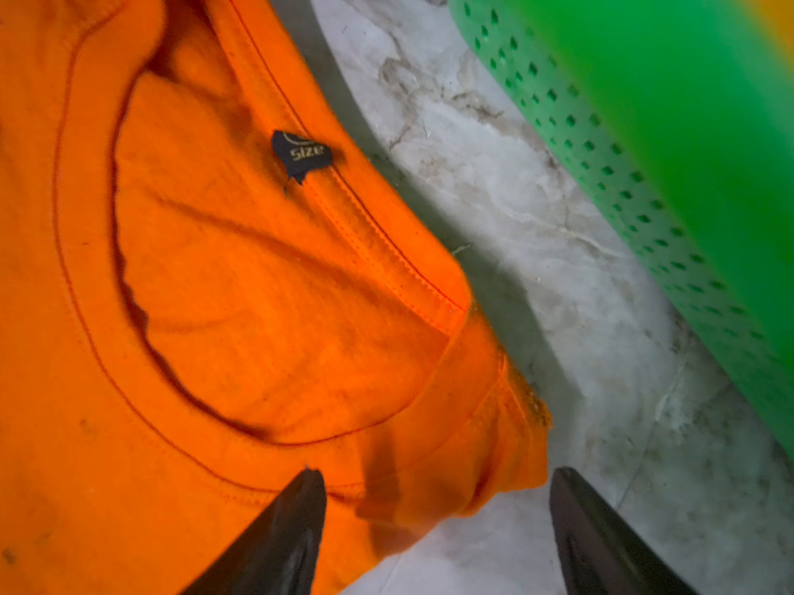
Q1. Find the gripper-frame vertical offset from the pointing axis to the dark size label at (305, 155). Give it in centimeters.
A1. up by 7.7 centimeters

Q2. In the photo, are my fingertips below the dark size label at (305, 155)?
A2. yes

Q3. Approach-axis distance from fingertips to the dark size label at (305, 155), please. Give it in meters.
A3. 0.059 meters

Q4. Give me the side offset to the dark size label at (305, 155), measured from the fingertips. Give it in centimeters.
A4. left by 4.7 centimeters

